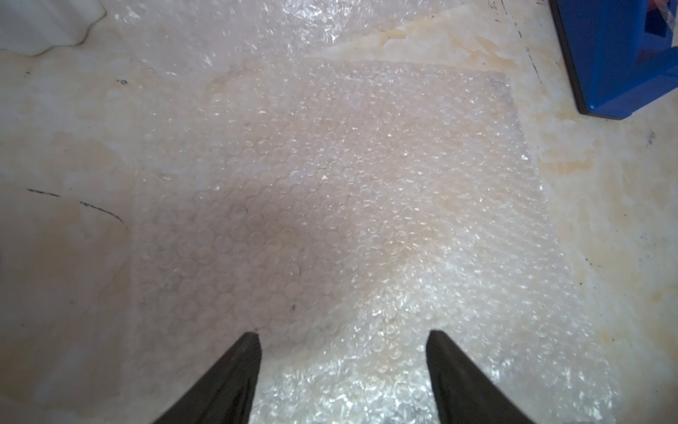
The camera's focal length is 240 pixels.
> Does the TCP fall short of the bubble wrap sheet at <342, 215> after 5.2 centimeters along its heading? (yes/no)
yes
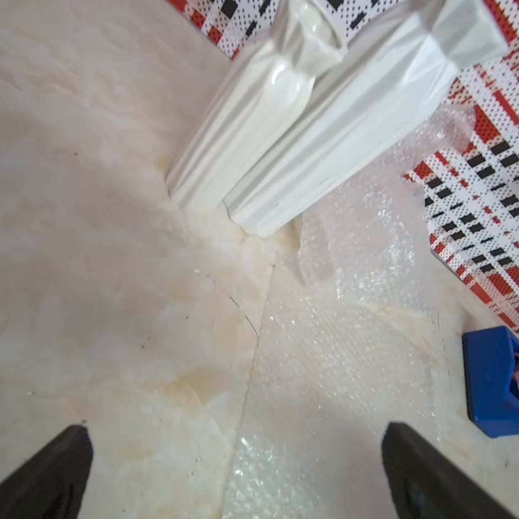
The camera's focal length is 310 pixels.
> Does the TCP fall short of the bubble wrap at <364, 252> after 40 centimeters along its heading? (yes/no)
no
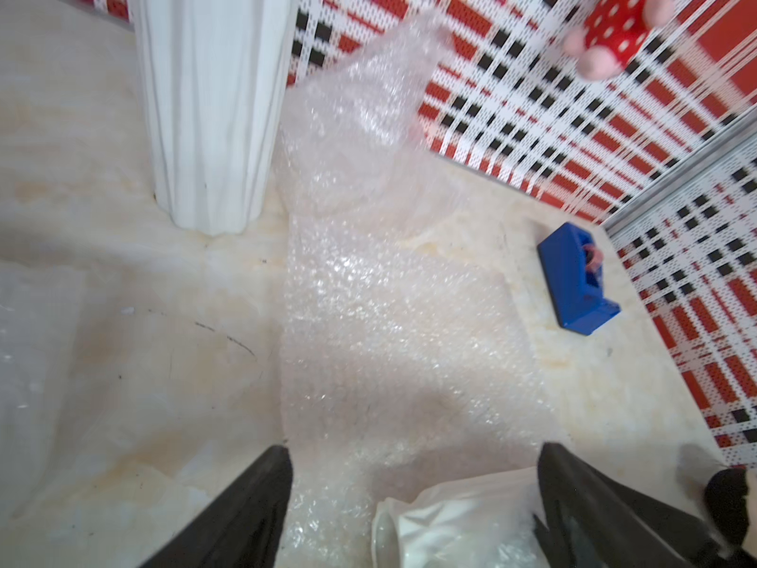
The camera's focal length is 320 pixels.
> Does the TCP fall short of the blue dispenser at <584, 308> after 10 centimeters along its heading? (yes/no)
yes
